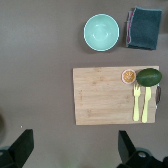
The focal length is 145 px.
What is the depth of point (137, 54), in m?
0.552
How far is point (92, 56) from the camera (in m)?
0.556
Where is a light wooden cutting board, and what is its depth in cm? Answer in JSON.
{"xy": [115, 95], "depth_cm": 57.1}
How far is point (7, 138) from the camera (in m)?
0.638
